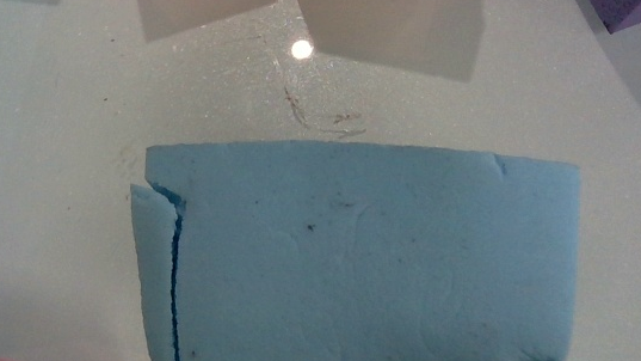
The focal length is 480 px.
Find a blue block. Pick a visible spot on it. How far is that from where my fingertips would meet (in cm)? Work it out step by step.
Where the fingertips would meet: at (308, 297), depth ≈ 10.0 cm
Blue block: at (367, 306), depth ≈ 6.1 cm
Ahead = object depth - fingertip depth = 6.1 - 10.0 = -3.9 cm
Right of the fingertips ≈ 0.4 cm
Down from the fingertips ≈ -0.8 cm
Straight-line distance = sqrt(ahead^2 + right^2 + down^2) = sqrt((-3.9)^2 + 0.4^2 + (-0.8)^2) = 4.0 cm
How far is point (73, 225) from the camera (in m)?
0.202
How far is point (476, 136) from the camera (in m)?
0.172
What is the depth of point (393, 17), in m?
0.186
